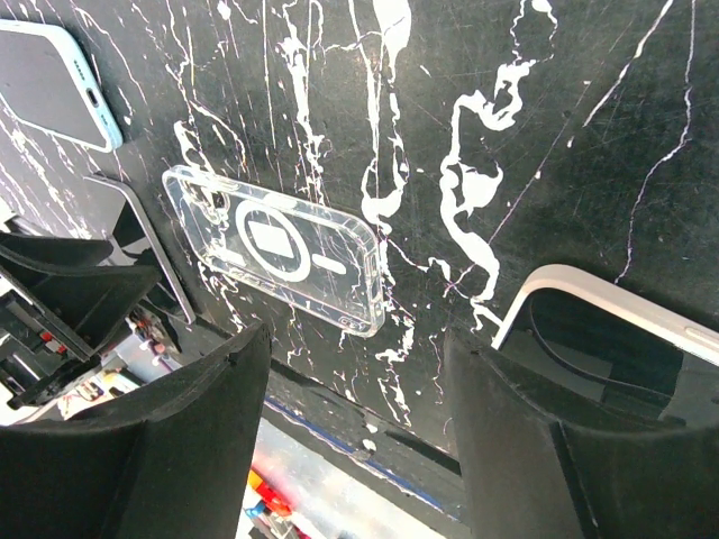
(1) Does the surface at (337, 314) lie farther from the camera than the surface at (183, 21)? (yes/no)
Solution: yes
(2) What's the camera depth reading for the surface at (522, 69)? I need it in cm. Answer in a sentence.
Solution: I'd say 12.4cm.
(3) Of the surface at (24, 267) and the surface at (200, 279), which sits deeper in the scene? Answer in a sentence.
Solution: It would be the surface at (200, 279).
